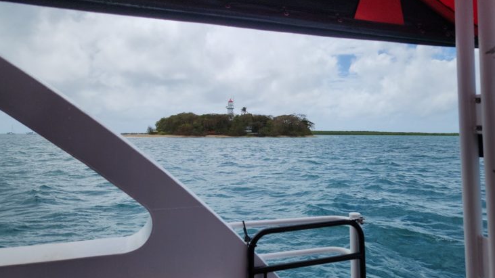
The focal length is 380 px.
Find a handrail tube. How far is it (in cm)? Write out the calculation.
Pixel: (289, 221)
Edges: (229, 225), (349, 217)
Span in the image = √((349 − 229)² + (225 − 217)²) = 120 px
True span ≈ 59.5 cm
Depth = focal length × true span ÷ span in the image = 380 × 59.5 ÷ 120 = 188.4 cm
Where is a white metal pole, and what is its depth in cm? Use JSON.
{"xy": [468, 124], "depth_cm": 154.6}
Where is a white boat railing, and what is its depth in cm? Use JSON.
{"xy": [315, 251], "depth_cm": 191.0}
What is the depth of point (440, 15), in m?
2.043
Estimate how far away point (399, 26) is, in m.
1.972
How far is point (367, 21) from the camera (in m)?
1.921
